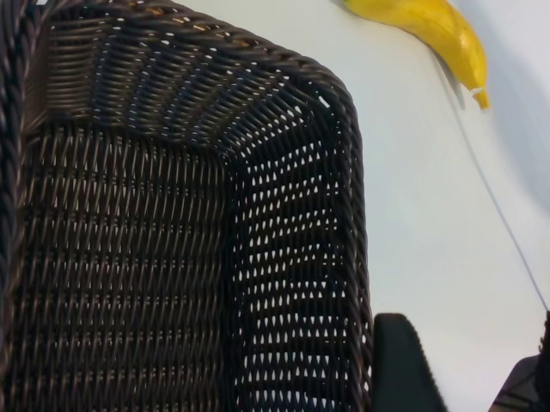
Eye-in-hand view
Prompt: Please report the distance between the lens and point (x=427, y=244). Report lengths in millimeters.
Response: ~367 mm

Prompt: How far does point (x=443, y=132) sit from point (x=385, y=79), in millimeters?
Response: ~85 mm

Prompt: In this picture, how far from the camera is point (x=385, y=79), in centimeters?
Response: ~37.0 cm

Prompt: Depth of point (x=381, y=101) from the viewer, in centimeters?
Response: ~36.2 cm

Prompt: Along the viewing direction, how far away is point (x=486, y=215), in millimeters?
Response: ~434 mm

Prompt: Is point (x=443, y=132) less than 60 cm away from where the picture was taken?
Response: Yep

